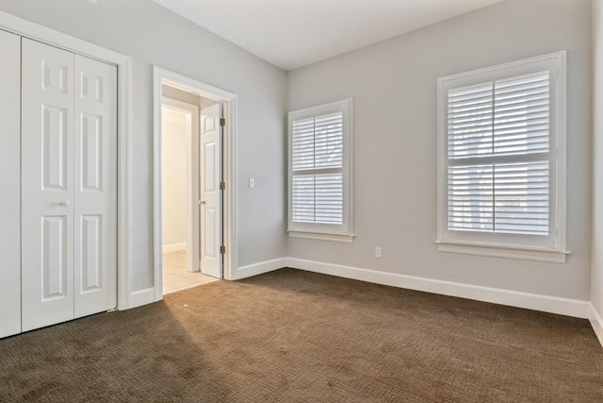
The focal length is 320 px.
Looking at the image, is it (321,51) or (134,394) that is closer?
(134,394)

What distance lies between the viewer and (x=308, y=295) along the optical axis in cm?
329

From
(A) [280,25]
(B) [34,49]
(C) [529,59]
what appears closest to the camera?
(B) [34,49]

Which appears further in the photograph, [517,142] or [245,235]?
[245,235]

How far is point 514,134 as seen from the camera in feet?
9.43

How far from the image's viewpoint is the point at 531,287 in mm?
2869

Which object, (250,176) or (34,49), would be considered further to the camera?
(250,176)

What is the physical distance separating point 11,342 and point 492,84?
4.40 m

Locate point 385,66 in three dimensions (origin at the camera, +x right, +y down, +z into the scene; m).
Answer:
(0.99, -1.58, 3.71)

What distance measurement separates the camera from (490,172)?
9.83ft

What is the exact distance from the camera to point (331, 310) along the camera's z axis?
286cm

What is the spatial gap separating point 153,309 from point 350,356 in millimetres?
1878

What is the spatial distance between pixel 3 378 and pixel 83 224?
1.22 metres

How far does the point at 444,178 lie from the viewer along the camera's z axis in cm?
327

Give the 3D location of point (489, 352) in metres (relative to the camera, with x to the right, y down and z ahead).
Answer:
(1.23, 0.99, 2.08)

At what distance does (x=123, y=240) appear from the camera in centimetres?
286

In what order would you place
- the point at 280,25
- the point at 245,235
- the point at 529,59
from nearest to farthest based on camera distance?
the point at 529,59 < the point at 280,25 < the point at 245,235

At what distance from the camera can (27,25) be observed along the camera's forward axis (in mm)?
2312

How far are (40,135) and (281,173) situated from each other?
9.08 ft

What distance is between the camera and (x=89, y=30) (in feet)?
8.66

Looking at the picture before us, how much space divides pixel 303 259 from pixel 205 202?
1558mm

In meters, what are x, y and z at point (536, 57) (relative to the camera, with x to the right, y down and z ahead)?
(2.07, -1.27, 2.79)

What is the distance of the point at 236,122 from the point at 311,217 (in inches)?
62.3
